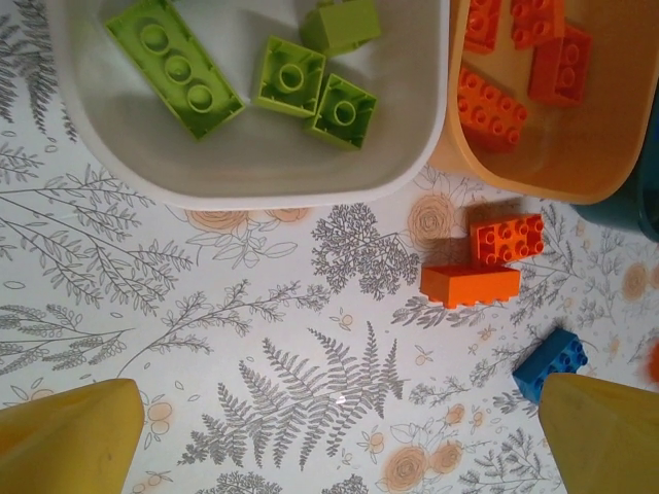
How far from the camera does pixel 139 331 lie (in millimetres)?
219

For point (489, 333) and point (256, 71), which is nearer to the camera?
point (256, 71)

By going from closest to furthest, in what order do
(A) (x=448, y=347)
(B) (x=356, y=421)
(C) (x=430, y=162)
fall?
(C) (x=430, y=162) < (B) (x=356, y=421) < (A) (x=448, y=347)

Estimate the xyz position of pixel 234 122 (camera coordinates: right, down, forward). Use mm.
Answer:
(-54, -68, 219)

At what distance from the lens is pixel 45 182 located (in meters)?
0.192

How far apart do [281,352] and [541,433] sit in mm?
280

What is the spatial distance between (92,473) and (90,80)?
0.183 m

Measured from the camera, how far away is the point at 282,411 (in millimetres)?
262

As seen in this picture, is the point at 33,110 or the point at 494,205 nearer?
the point at 33,110

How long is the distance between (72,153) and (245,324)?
5.06 inches

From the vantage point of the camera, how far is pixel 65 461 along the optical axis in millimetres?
69

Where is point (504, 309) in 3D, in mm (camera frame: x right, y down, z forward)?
(140, 51, 328)

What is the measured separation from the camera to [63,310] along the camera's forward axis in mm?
203

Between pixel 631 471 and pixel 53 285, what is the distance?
0.234 meters

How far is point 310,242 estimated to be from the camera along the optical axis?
252 millimetres

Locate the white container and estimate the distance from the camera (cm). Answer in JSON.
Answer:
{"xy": [258, 180], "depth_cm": 22.4}

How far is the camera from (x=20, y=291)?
0.195 m

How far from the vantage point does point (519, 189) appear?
22.6 cm

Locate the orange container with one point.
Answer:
[535,180]
